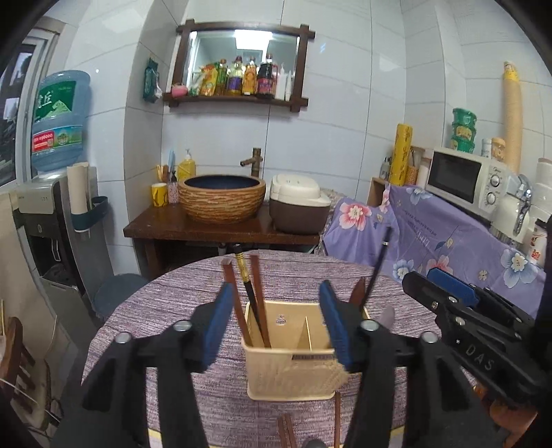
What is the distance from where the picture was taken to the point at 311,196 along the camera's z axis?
727mm

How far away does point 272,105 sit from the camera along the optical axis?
0.99 meters

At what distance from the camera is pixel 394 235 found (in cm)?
88.1

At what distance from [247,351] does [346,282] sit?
1.354 ft

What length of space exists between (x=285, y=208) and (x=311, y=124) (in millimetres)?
631

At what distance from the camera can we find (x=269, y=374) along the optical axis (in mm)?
197

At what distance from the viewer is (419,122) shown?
95.0 cm

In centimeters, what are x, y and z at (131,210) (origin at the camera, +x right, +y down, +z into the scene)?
(-62.3, -9.0, 75.2)

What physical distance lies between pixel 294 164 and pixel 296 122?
0.800 feet

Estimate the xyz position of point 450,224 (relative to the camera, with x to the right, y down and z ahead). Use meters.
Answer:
(0.704, -0.029, 0.644)

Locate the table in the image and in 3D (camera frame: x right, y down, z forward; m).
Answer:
(173, 303), at (-0.221, 0.155, 0.396)

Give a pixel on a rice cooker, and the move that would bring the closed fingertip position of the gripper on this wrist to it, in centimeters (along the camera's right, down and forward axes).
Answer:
(298, 203), offset (7.6, -12.8, 58.5)

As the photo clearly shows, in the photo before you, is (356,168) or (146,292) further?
(356,168)

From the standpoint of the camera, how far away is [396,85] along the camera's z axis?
985 millimetres

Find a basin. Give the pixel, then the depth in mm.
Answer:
[226, 198], 739 mm

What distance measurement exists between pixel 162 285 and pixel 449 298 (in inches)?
20.49

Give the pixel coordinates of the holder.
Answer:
[293, 348]

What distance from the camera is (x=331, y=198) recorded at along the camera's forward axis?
96.7 cm

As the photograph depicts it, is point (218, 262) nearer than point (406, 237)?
Yes

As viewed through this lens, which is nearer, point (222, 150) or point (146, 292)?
point (146, 292)

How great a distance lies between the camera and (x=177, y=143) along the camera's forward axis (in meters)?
1.00
